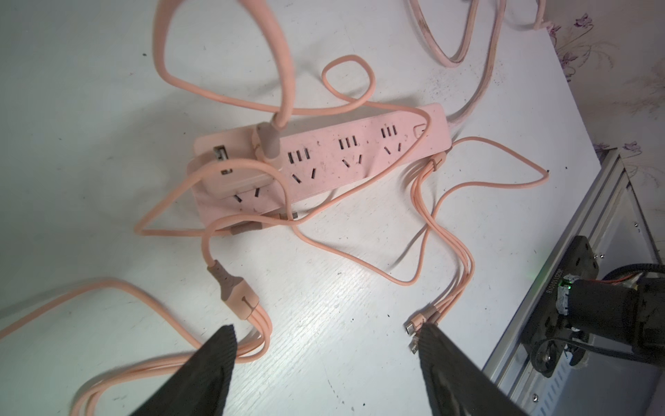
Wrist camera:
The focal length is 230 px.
Distance and direction, both horizontal and vertical, from the gripper's aim to the pink power strip located at [331, 156]?
A: right by 0 cm, down by 4 cm B: right by 0 cm, up by 4 cm
Answer:
B
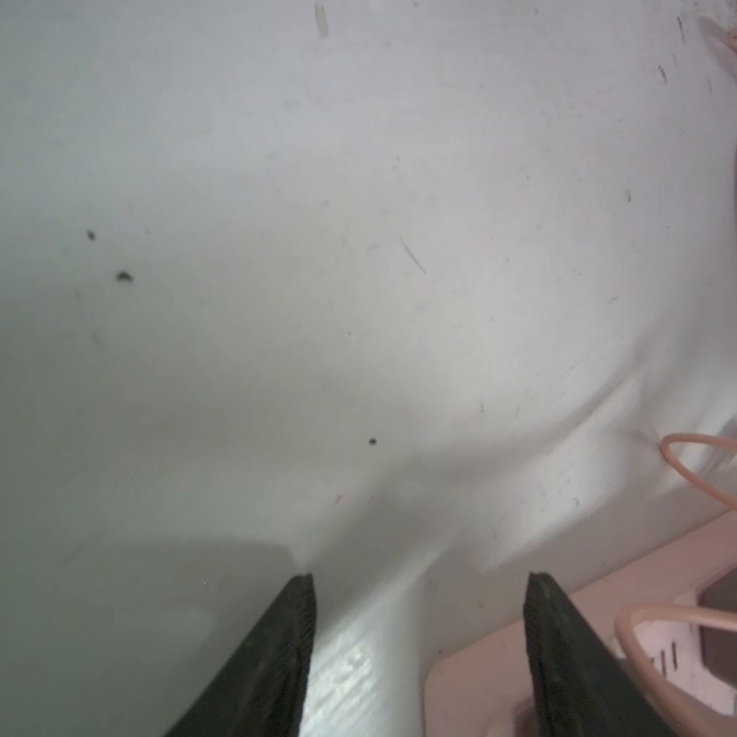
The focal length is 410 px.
Distance and direction, both horizontal and vertical, from the gripper's aim to the power strip located at [480, 682]?
A: right by 1 cm, down by 3 cm B: right by 1 cm, up by 3 cm
Answer:
A
